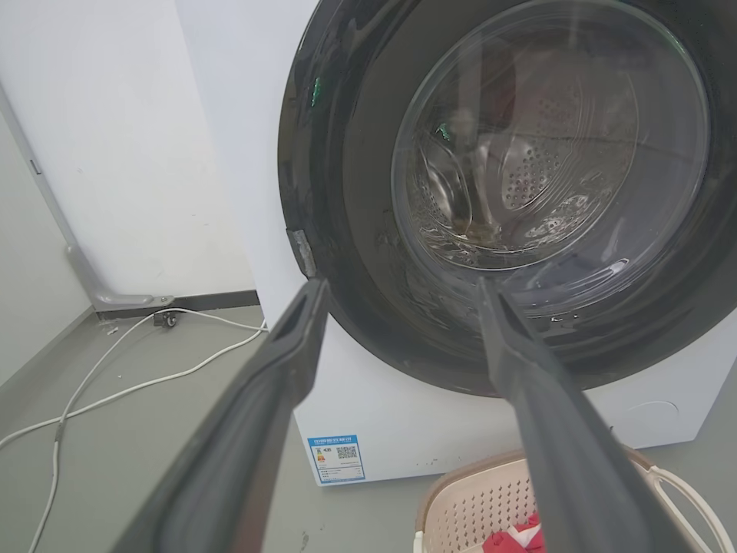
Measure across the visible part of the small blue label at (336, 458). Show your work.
Actual span ≈ 7.1 cm
Edge pixels: (314, 461), (360, 456)
Span in pixels = √((360 - 314)² + (461 - 456)²) = 46 px
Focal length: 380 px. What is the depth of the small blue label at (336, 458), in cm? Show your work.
Distance = focal length · actual span / span in pixels = 380 · 7.1 / 46 = 58.7 cm
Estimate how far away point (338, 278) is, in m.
0.367
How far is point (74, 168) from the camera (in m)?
0.895
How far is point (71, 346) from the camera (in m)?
1.010
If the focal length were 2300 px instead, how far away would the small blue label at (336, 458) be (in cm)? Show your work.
Distance = focal length · actual span / span in pixels = 2300 · 7.1 / 46 = 355.0 cm
